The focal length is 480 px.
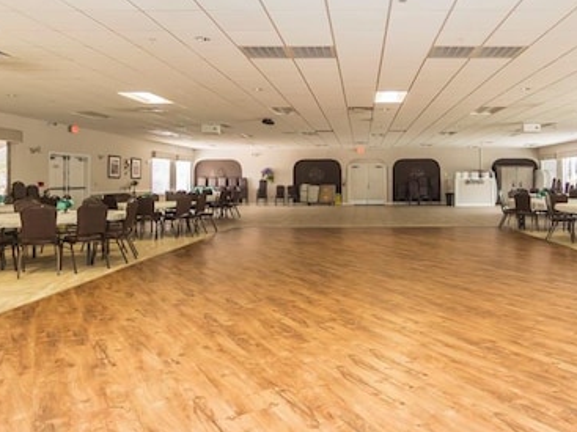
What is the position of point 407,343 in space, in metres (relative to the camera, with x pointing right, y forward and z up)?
(0.95, 3.75, -0.99)

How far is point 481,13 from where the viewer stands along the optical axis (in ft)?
14.1

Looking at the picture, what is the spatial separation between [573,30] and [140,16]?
451cm

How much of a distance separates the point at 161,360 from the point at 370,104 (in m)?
7.59

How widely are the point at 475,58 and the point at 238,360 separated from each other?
4.84 metres

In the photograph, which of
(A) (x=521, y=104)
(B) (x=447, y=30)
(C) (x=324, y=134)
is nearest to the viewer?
(B) (x=447, y=30)

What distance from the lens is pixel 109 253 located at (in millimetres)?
8631

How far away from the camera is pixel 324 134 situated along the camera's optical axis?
16.2 m

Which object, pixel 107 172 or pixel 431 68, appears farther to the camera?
pixel 107 172

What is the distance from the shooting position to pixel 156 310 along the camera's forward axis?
510 centimetres

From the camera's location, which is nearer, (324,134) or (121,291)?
(121,291)

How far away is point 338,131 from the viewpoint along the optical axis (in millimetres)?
15245

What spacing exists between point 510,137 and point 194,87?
12650mm

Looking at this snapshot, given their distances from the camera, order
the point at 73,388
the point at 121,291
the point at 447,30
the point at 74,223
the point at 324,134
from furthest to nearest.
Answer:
the point at 324,134 → the point at 74,223 → the point at 121,291 → the point at 447,30 → the point at 73,388

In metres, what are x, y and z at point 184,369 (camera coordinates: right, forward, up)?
(-0.66, 3.49, -1.02)

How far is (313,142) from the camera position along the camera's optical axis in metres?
19.5

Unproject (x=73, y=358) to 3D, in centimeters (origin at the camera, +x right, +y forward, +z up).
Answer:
(-149, 383, -100)

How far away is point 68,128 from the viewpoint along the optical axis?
1489 centimetres

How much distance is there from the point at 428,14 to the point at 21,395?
14.3 feet

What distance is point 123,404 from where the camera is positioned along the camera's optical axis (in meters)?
3.02

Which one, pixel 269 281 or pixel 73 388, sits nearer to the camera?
pixel 73 388

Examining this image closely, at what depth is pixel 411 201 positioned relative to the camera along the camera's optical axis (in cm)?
2332

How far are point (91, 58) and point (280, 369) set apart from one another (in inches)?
206
